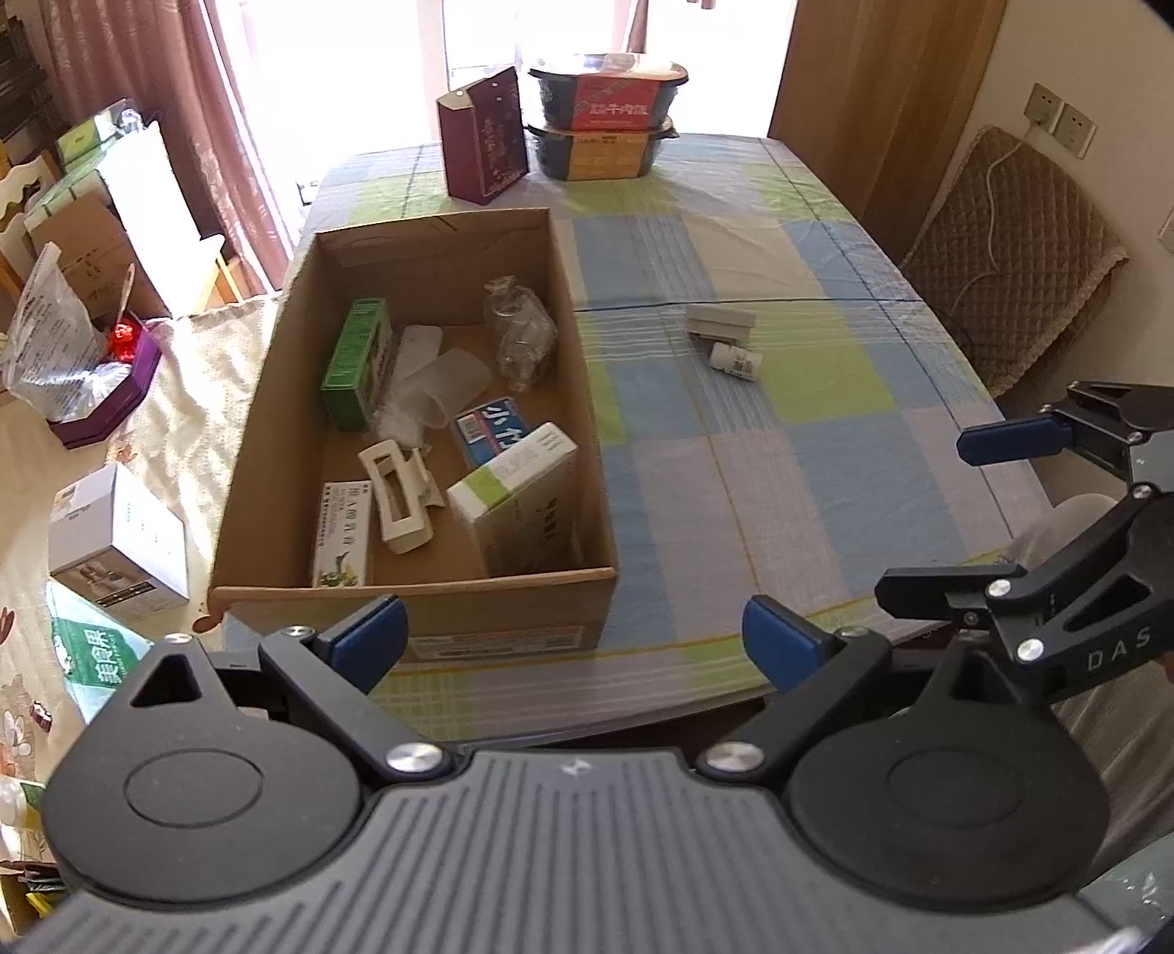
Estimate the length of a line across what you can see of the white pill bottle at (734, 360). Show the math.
Physical size ~ 4.9 cm
Edge pixels: (710, 351), (758, 370)
Size in pixels = sqrt((758 - 710)**2 + (370 - 351)**2) = 52 px
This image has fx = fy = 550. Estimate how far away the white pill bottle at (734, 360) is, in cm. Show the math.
Distance from the camera = focal length * physical size / size in pixels = 550 * 4.9 / 52 = 51.8 cm
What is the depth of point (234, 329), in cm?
89.9
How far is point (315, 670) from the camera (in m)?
0.083
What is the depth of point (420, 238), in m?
0.436
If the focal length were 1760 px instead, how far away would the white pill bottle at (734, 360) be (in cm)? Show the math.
Distance from the camera = focal length * physical size / size in pixels = 1760 * 4.9 / 52 = 165.8 cm
